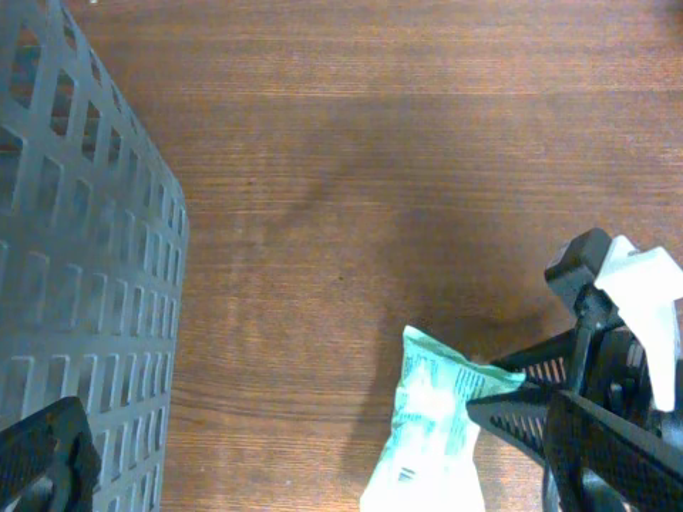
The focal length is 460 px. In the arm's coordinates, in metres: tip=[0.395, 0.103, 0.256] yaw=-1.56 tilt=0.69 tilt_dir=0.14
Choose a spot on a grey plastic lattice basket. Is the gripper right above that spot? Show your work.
Grey plastic lattice basket: pixel (51, 313)
Spot straight below the gripper: (354, 381)
Offset right in the image ≈ -0.109 m
Offset up in the image ≈ 0.029 m
Image right, in the arm's axes = (cos(yaw), sin(yaw)) = (cos(-1.56), sin(-1.56)) = (0.011, -1.000)
Image up, in the arm's axes = (-sin(yaw), cos(yaw)) = (1.000, 0.011)
Move = offset right × image right + offset up × image up = -0.109 × (0.011, -1.000) + 0.029 × (1.000, 0.011) = (0.028, 0.109) m
New position = tip + move = (0.395, 0.103) + (0.028, 0.109) = (0.423, 0.212) m
Length of the move = √(0.028² + 0.109²) = 0.113 m
Lined up (within 0.02 m)? 0.113 ≥ 0.02, so no
